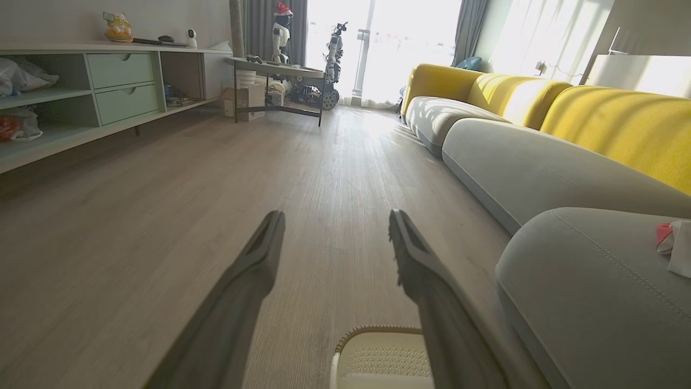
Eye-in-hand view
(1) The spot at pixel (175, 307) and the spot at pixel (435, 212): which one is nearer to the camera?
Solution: Of the spot at pixel (175, 307) and the spot at pixel (435, 212), the lower depth value goes to the spot at pixel (175, 307).
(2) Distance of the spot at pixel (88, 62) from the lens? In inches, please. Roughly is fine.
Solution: Along the camera's viewing axis, the spot at pixel (88, 62) is 38 in out.
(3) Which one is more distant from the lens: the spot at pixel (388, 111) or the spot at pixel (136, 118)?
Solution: Of the spot at pixel (388, 111) and the spot at pixel (136, 118), the camera is farther from the spot at pixel (388, 111).
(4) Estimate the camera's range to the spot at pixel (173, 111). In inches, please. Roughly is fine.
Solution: The spot at pixel (173, 111) appears at a camera distance of 59 in.
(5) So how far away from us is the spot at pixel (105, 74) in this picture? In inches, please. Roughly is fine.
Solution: From where the picture was taken, the spot at pixel (105, 74) is about 41 in away.
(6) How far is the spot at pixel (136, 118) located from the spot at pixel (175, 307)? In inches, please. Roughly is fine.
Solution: The direct distance between the spot at pixel (136, 118) and the spot at pixel (175, 307) works out to 43 in.
